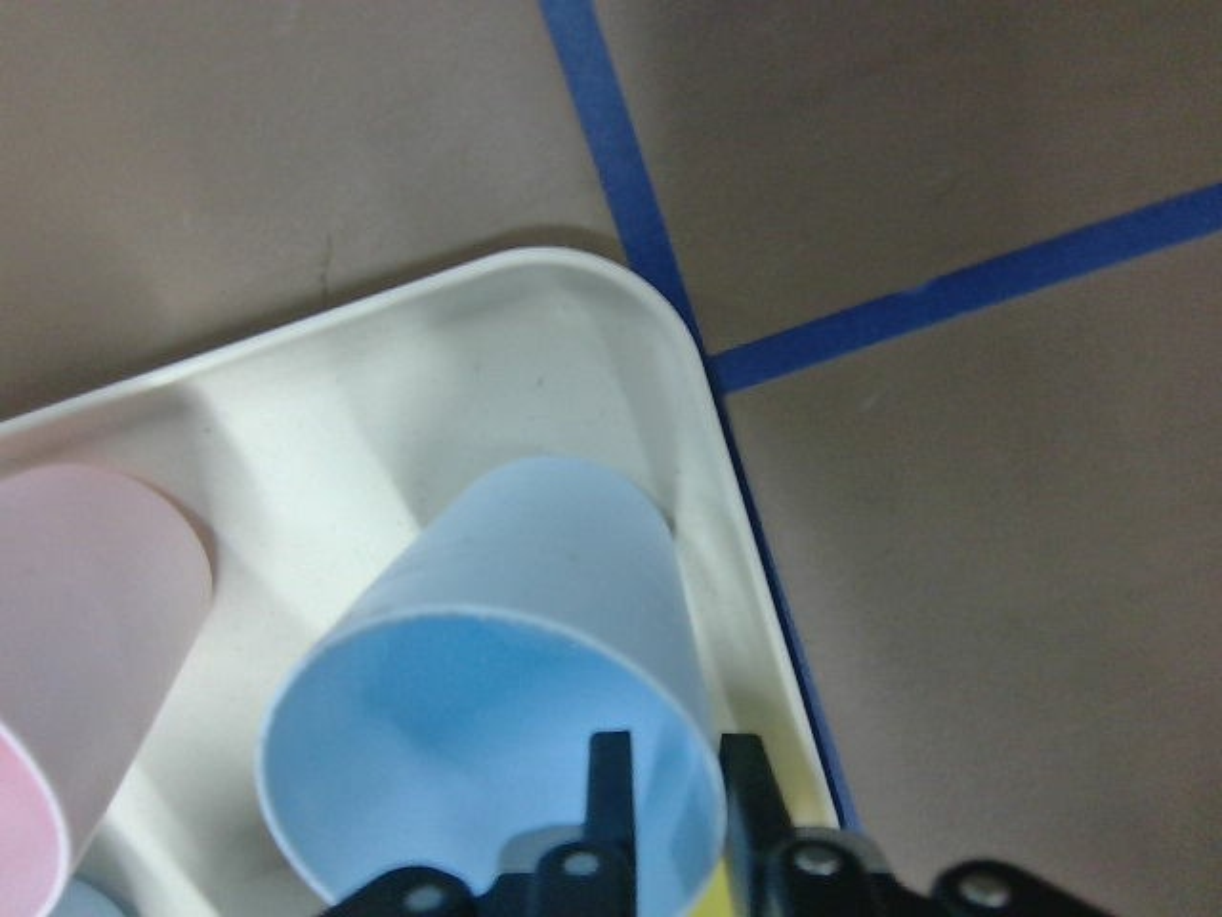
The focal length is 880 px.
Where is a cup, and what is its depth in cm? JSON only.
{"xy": [426, 740], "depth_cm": 17.6}
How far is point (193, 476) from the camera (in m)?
0.215
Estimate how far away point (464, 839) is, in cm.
12.1
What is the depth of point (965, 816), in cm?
25.6
